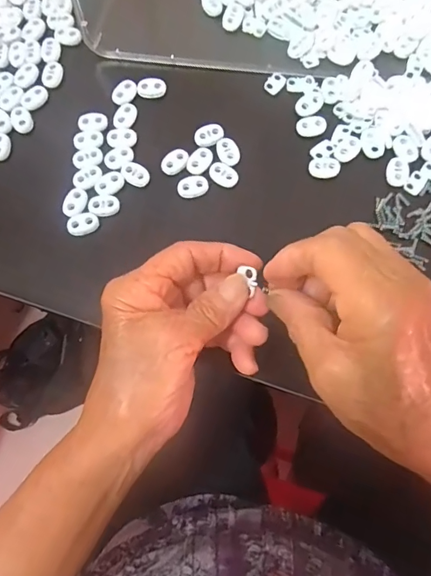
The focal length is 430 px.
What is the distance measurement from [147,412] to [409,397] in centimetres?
11.9

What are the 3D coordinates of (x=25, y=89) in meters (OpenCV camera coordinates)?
(-0.151, -0.158, 0.345)

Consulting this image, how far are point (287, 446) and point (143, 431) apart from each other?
627mm

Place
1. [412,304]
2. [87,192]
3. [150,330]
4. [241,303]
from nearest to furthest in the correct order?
1. [412,304]
2. [150,330]
3. [241,303]
4. [87,192]

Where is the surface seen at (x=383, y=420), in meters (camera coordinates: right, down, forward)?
(0.073, 0.057, 0.187)

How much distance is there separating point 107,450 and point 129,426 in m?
0.017

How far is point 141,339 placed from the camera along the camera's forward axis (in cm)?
21.4

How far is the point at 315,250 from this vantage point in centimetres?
19.8

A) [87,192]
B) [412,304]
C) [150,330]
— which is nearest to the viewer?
[412,304]

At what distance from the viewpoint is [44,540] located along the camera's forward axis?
0.228m

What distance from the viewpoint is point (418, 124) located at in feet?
1.069

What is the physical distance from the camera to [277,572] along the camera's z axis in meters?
0.299

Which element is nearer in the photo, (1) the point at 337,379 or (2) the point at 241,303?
(1) the point at 337,379

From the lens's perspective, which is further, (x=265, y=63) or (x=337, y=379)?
(x=265, y=63)

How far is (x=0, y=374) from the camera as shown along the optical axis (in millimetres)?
1008

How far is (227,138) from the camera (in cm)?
32.9

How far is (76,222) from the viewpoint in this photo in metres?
0.310

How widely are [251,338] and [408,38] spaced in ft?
0.911

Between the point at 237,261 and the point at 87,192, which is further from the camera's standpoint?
the point at 87,192

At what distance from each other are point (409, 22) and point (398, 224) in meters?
0.169

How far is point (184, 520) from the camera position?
1.223ft

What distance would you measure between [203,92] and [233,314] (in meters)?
0.200

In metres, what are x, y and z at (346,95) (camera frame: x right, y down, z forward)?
(0.101, -0.149, 0.337)
